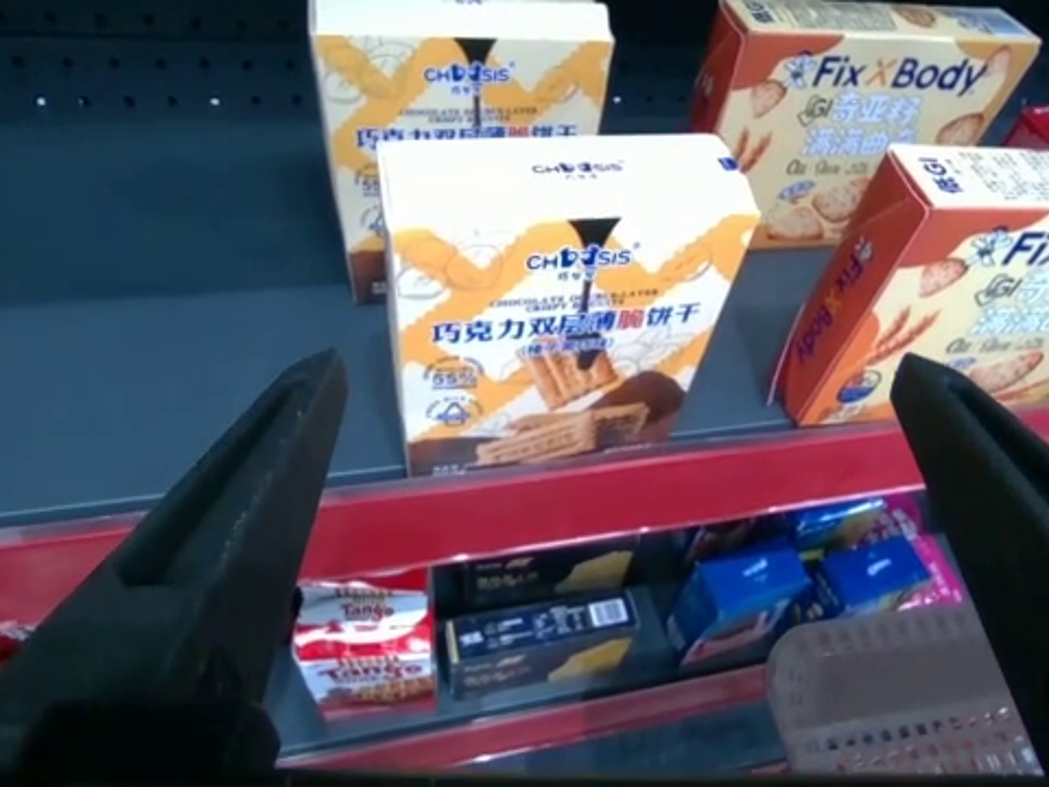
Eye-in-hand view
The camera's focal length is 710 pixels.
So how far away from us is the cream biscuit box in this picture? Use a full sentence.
Seen from the camera, the cream biscuit box lies at a depth of 234 millimeters.
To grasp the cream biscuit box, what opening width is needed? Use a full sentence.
The breadth of the cream biscuit box is about 118 millimeters.
